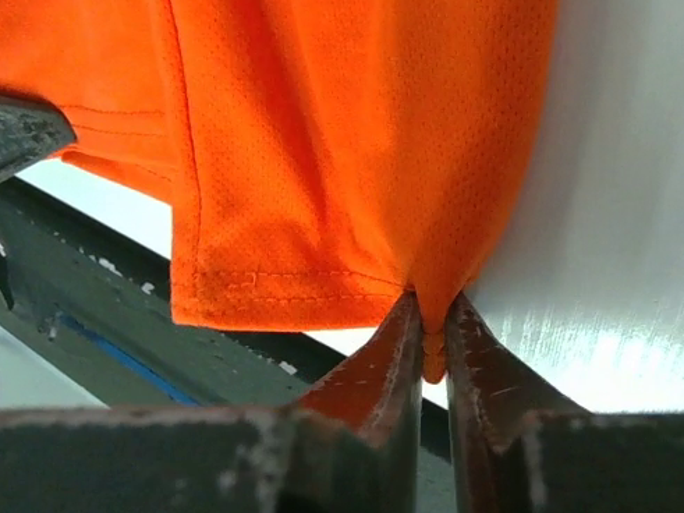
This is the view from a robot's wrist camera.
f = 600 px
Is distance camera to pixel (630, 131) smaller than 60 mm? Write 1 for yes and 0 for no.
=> 0
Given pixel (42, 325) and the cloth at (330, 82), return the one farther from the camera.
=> pixel (42, 325)
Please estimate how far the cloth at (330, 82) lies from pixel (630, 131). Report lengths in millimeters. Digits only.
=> 65
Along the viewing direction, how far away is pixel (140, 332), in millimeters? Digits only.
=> 287
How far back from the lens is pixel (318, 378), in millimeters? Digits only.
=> 208
